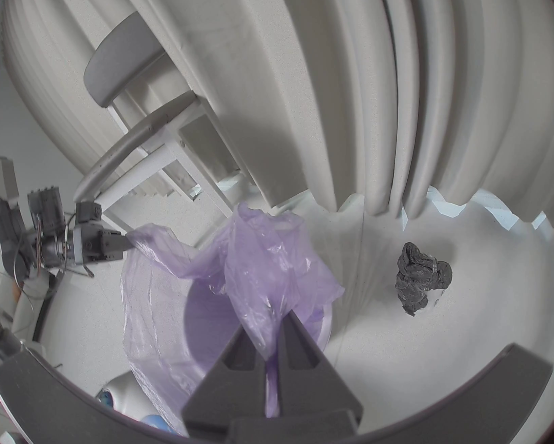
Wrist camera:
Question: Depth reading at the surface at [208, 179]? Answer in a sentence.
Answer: The distance from the camera to the surface at [208, 179] is 0.372 metres.

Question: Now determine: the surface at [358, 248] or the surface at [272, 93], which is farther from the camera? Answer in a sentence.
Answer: For the surface at [358, 248] versus the surface at [272, 93], the deeper object is the surface at [358, 248].

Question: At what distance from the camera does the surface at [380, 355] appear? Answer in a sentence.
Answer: The surface at [380, 355] has a depth from the camera of 0.291 metres.

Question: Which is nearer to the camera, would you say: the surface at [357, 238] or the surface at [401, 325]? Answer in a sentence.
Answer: Between the surface at [357, 238] and the surface at [401, 325], the lens is nearest to the surface at [401, 325].

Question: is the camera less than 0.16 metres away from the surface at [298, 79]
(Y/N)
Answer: N.

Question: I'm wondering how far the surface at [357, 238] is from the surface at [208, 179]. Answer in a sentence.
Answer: The direct distance between the surface at [208, 179] and the surface at [357, 238] works out to 0.412 metres.

